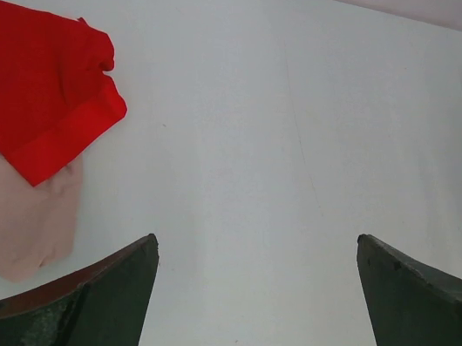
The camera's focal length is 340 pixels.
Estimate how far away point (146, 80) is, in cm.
39.3
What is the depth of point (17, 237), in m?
0.302
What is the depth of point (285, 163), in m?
0.433
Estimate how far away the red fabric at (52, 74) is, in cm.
31.5
